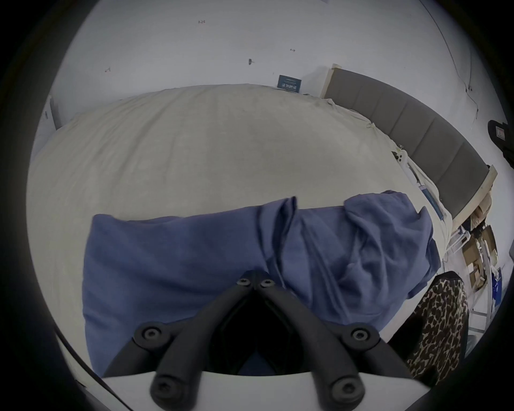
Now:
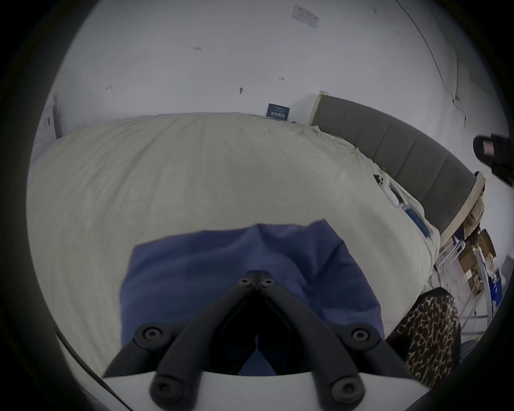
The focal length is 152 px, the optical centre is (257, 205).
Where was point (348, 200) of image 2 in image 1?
[372, 173]
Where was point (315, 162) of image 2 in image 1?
[335, 132]
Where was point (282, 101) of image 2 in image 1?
[293, 73]
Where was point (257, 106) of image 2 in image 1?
[267, 78]
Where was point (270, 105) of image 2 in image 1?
[281, 77]
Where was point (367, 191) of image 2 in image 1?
[387, 166]
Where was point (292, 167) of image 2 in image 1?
[315, 136]
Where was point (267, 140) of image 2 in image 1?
[284, 109]
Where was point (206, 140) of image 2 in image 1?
[220, 107]
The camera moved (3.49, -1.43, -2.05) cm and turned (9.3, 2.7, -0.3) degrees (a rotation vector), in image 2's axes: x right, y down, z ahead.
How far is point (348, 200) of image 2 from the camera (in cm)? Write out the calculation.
Match in image 1: (372, 173)
Lens distortion: too large to triangulate
Estimated depth ≈ 32.4 cm
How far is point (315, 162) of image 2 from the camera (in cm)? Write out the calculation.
Match in image 1: (335, 132)
Lens distortion: too large to triangulate
Estimated depth ≈ 43.9 cm
